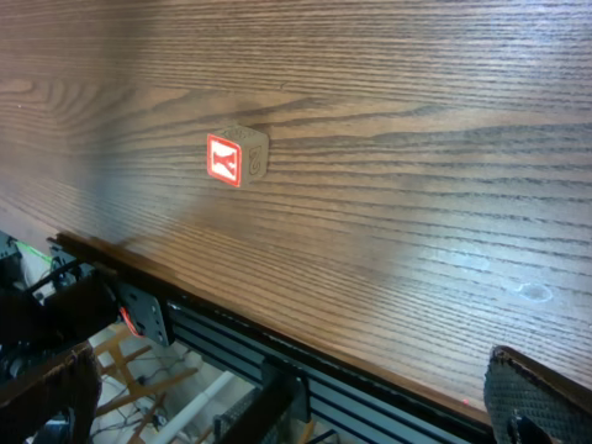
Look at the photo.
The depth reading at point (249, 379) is 0.381 m.
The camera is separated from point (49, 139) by 0.464 m.
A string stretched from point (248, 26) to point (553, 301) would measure 0.237 m.
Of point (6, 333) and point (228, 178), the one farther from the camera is point (6, 333).
